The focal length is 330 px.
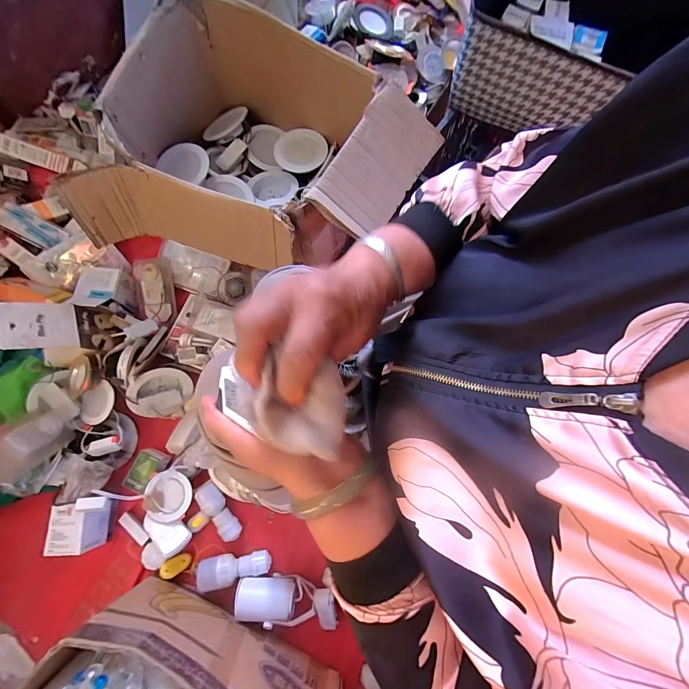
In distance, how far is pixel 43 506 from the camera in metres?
0.759

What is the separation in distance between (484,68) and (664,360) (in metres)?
0.729

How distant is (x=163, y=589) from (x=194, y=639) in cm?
15.3

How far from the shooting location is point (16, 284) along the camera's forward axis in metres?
0.833

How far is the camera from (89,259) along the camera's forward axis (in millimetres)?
884

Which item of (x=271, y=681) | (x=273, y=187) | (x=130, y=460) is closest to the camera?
(x=271, y=681)

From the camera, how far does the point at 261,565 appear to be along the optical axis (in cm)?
69.2

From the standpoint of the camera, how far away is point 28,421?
2.233ft

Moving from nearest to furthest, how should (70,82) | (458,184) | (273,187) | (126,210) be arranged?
1. (458,184)
2. (126,210)
3. (273,187)
4. (70,82)

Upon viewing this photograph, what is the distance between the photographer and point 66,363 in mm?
760

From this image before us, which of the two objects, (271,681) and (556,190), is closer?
(556,190)

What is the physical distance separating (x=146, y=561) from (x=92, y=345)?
0.485 m

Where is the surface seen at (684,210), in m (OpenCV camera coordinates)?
(0.153, -0.060, 0.150)

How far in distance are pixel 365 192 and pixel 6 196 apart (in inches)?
40.09

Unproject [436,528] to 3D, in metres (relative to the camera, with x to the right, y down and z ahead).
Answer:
(0.056, 0.112, 0.201)

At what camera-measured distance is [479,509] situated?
195mm

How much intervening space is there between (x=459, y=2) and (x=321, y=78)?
3.148ft

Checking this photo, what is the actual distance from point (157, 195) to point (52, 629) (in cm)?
92.3

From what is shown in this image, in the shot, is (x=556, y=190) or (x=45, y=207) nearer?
(x=556, y=190)

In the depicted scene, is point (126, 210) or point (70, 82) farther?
point (70, 82)

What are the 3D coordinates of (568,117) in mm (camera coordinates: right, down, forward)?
(418, -423, 618)

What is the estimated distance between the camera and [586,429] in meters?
0.158

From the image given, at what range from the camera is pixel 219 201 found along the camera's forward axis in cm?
59.8
